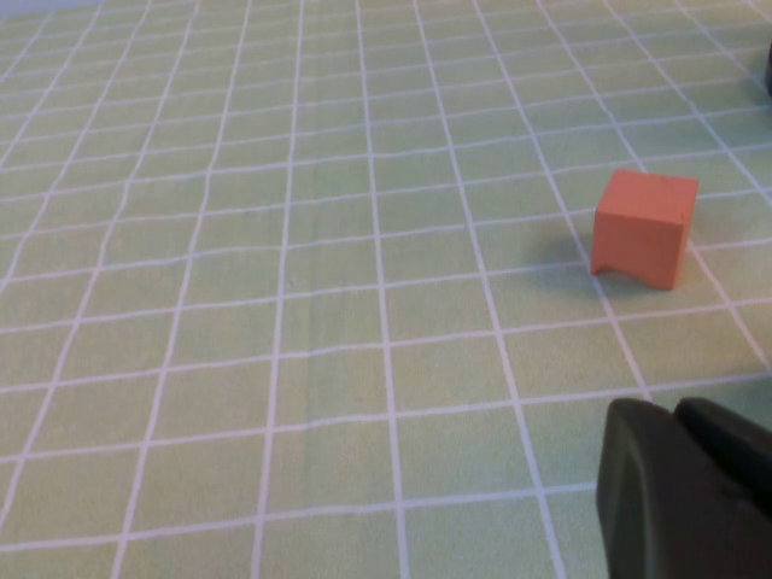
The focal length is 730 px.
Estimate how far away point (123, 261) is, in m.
0.396
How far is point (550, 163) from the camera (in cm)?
41.6
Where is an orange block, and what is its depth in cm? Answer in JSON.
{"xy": [644, 210], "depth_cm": 31.4}
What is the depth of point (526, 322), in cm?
32.3
